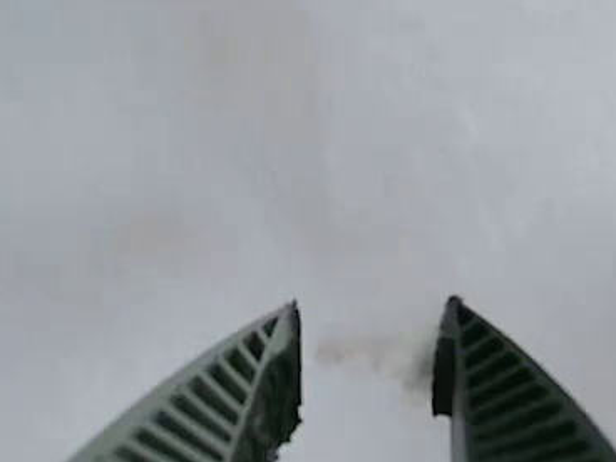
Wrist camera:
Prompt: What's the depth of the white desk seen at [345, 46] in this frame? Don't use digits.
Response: Seventeen centimetres.

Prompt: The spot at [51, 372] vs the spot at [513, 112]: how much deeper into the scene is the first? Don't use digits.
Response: Four centimetres.

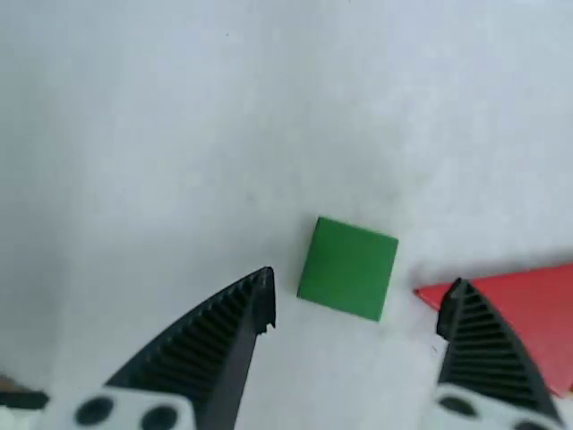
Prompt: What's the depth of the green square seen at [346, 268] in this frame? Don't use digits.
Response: Seventeen centimetres.

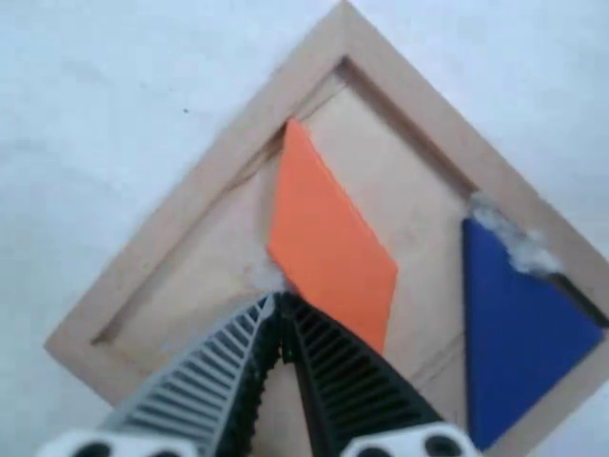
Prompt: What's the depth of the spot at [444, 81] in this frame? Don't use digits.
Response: Eleven centimetres.

